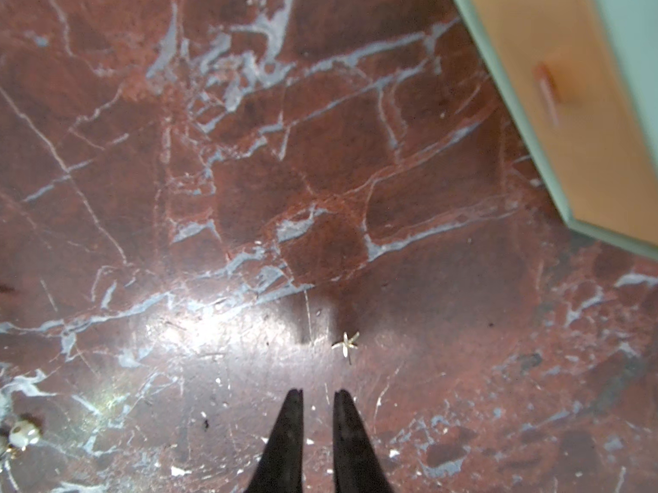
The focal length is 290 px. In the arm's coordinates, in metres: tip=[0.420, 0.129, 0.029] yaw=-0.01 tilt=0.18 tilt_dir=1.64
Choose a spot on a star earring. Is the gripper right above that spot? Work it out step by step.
Star earring: at (345, 344)
Spot straight below the gripper: (318, 360)
Error right in the picture ~ 0.010 m
Error up in the picture ~ 0.007 m
Picture right, in the arm's axes = (cos(yaw), sin(yaw)) = (cos(-0.01), sin(-0.01)) = (1.000, -0.010)
Picture up, in the arm's axes = (-sin(yaw), cos(yaw)) = (0.010, 1.000)
Move = error right * picture right + error up * picture up = 0.010 * (1.000, -0.010) + 0.007 * (0.010, 1.000) = (0.010, 0.007) m
Target = tip + move = (0.420, 0.129) + (0.010, 0.007) = (0.430, 0.136) m
Length of the move = sqrt(0.010**2 + 0.007**2) = 0.012 m
Lined up (within 0.02 m)? 0.012 < 0.02, so yes
